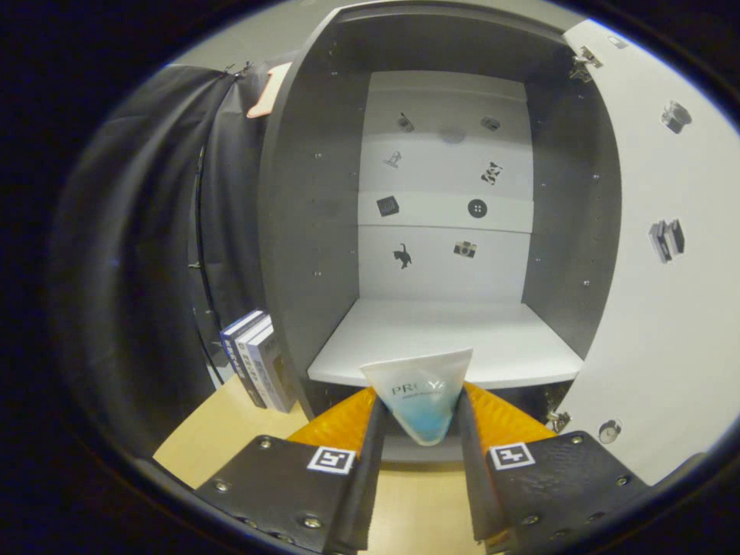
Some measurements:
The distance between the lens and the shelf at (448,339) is 329 millimetres.
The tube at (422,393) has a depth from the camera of 112 millimetres.
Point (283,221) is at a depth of 224 millimetres.
